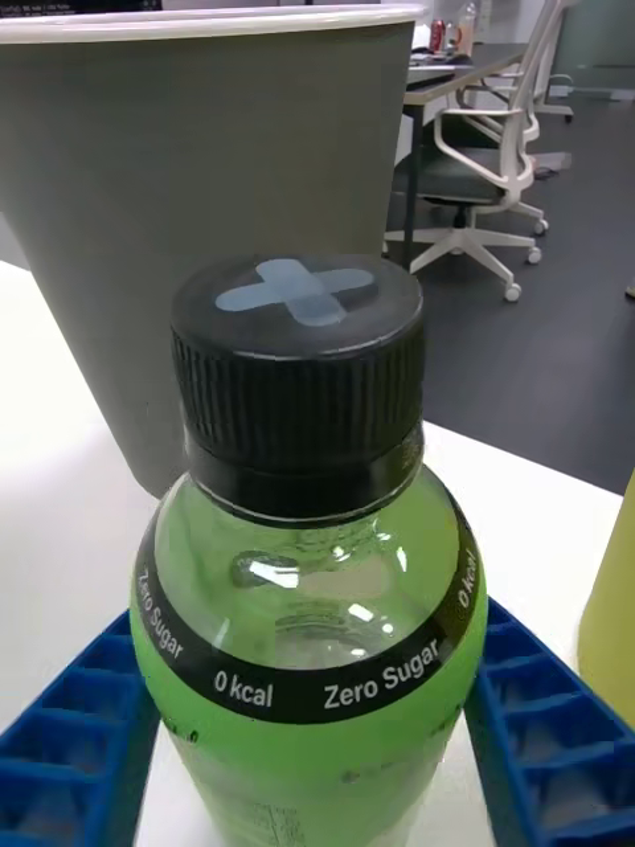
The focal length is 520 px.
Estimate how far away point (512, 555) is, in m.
0.279
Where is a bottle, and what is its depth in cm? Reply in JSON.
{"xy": [310, 622], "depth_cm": 8.3}
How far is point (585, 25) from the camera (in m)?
4.266
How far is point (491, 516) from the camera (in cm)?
30.1
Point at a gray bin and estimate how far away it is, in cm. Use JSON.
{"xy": [111, 175], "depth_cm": 17.3}
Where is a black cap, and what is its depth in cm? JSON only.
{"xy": [316, 389], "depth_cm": 6.8}
